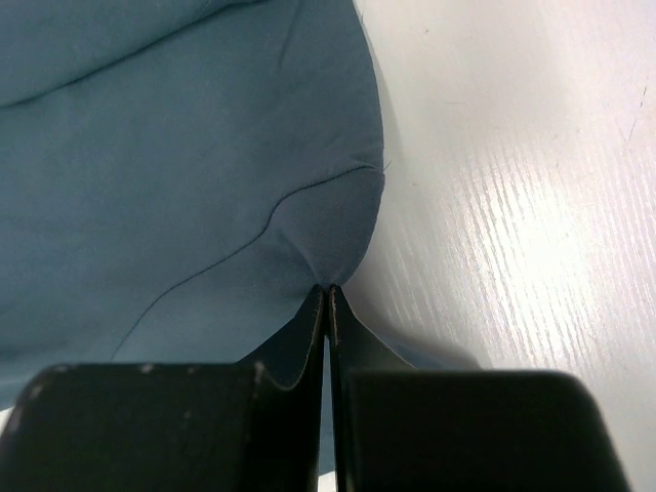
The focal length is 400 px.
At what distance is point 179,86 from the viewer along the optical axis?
215 millimetres

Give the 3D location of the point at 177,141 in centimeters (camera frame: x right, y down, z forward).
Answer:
(-8.5, -5.9, 21.9)

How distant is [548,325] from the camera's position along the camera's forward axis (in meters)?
0.193

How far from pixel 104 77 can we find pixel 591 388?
0.303m

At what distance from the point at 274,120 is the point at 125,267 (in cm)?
11.9

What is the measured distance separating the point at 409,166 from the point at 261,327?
11.3 cm

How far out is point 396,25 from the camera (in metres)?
0.194

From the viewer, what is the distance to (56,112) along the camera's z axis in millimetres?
228

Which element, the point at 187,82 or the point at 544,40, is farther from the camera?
the point at 187,82

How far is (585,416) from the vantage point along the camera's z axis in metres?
0.033

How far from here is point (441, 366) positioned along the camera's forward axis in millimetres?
203

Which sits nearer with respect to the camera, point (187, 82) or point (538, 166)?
point (538, 166)

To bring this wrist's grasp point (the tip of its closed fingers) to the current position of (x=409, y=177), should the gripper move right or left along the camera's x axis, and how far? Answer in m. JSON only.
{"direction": "right", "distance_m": 0.039}

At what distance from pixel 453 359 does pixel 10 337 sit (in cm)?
26.0

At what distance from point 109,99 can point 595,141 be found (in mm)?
251

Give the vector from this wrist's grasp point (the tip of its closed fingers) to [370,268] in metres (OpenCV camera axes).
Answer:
(0.021, -0.007, 0.059)

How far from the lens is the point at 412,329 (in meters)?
0.207

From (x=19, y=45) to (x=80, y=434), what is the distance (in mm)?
263

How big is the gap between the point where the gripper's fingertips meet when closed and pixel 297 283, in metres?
0.060

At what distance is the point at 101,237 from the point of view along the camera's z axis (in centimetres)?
23.0

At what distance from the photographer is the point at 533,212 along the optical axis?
0.621 feet

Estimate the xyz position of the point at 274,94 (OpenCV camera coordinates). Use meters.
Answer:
(-0.030, -0.080, 0.207)

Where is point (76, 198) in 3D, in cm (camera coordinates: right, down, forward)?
(-14.9, -3.0, 23.1)

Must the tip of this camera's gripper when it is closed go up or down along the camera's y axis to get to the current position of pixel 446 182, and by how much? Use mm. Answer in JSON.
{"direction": "up", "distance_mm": 49}
